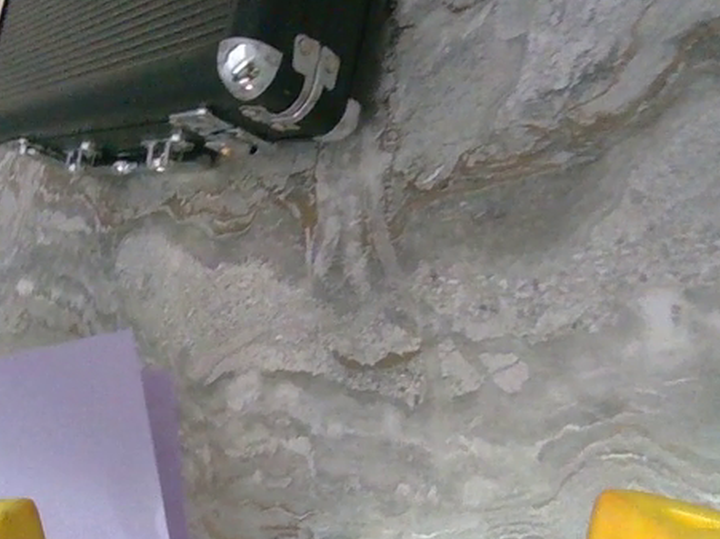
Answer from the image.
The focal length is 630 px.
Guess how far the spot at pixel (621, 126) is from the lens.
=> 19 cm
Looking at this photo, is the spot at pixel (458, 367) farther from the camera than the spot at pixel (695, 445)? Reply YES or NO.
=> YES
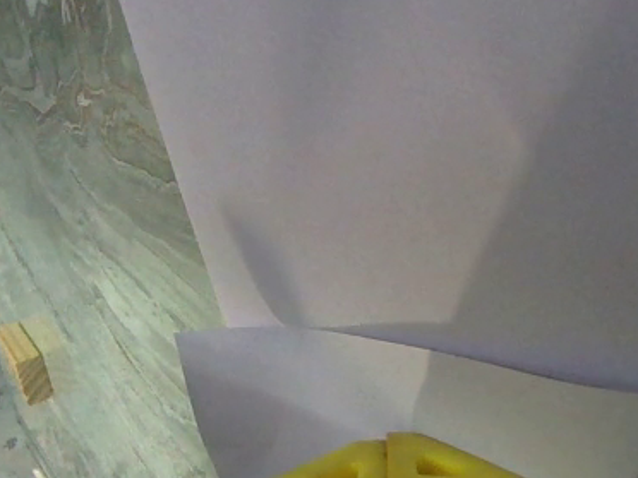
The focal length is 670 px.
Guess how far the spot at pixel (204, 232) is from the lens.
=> 13 cm
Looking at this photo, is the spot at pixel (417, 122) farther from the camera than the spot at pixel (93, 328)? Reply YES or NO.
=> NO
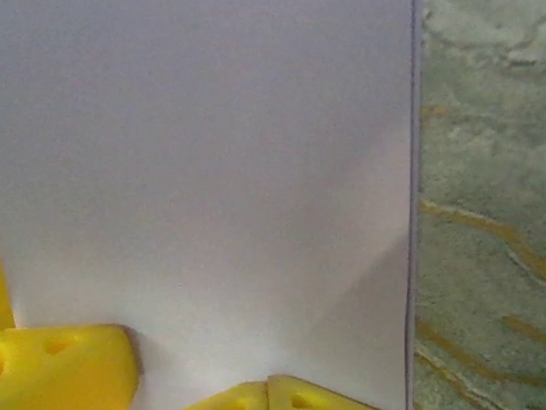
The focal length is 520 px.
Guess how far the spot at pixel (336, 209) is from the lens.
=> 7 cm
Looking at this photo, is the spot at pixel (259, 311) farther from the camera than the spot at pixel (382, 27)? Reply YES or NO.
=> YES
